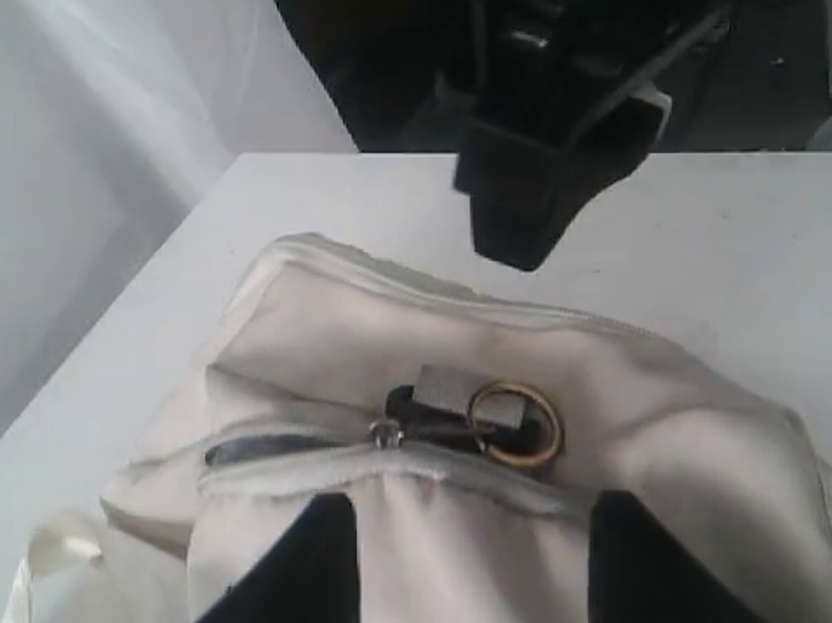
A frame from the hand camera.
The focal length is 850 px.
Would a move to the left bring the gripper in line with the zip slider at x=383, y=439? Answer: Yes.
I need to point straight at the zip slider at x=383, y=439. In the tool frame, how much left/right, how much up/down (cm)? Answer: Left 2 cm, down 3 cm.
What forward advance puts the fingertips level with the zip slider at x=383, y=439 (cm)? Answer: Approximately 10 cm.
